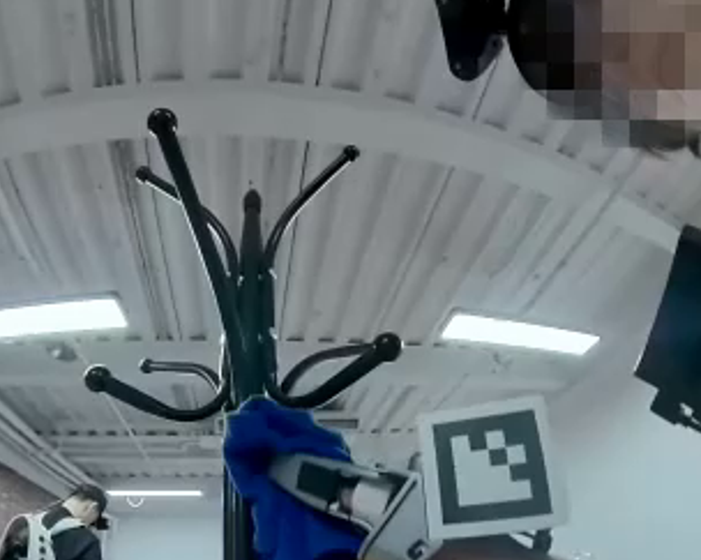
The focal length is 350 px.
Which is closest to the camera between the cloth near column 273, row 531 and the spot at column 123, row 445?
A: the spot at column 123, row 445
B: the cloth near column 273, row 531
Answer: B: the cloth near column 273, row 531
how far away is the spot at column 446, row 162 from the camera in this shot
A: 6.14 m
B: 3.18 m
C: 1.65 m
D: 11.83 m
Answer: C: 1.65 m
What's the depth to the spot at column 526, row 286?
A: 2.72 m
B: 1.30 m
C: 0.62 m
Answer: A: 2.72 m
